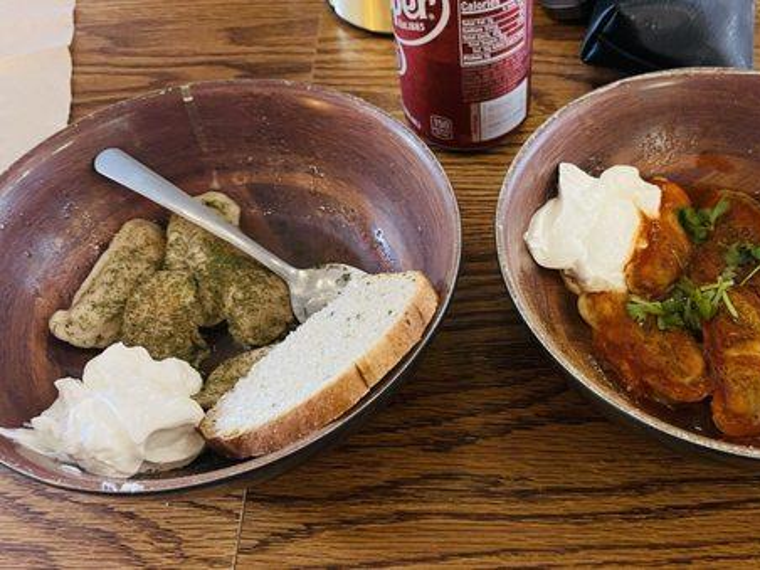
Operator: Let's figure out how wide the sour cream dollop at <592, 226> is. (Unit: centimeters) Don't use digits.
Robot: five centimetres
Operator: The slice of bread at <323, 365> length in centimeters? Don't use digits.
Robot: ten centimetres
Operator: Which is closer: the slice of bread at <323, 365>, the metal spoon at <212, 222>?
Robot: the slice of bread
